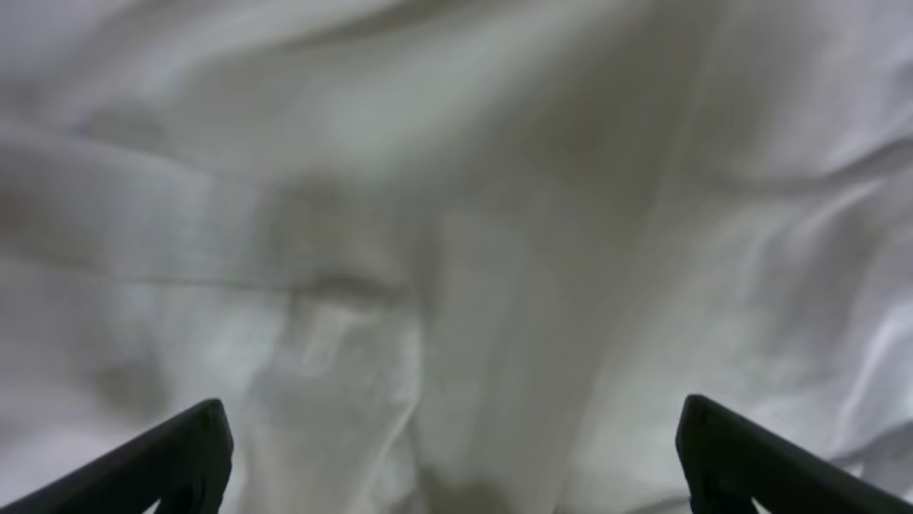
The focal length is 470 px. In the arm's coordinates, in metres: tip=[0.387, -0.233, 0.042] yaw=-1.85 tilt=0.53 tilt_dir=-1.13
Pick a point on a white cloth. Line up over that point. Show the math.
White cloth: at (559, 199)
Spot straight below the gripper: (386, 348)
Gap right in the image ~ 0.062 m
Gap up in the image ~ 0.047 m
Image right, in the arm's axes = (cos(yaw), sin(yaw)) = (cos(-1.85), sin(-1.85)) = (-0.276, -0.961)
Image up, in the arm's axes = (-sin(yaw), cos(yaw)) = (0.961, -0.276)
Move = gap right * image right + gap up * image up = 0.062 * (-0.276, -0.961) + 0.047 * (0.961, -0.276) = (0.028, -0.073) m
New position = tip + move = (0.387, -0.233) + (0.028, -0.073) = (0.415, -0.306) m
Length of the move = sqrt(0.028**2 + (-0.073)**2) = 0.078 m
Lined up to begin with (within 0.02 m)? 0.078 >= 0.02, so no
